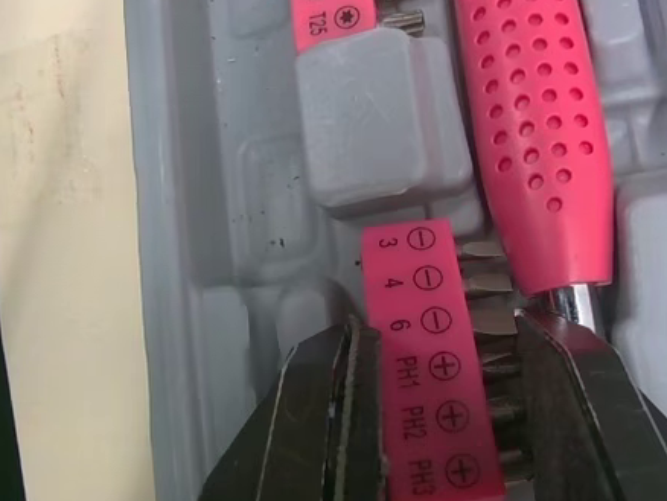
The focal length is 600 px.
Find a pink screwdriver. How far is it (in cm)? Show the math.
Location: (536, 108)
Endpoints: (469, 106), (596, 86)
Apparent span = sqrt((596 - 469)^2 + (106 - 86)^2) = 129 px
True span: about 2.1 cm
Depth = focal length * true span / apparent span = 600 * 2.1 / 129 = 9.8 cm
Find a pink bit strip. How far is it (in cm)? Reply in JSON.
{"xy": [430, 277], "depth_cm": 9.5}
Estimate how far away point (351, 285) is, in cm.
10.9
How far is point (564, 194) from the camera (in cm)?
9.5
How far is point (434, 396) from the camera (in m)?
0.091
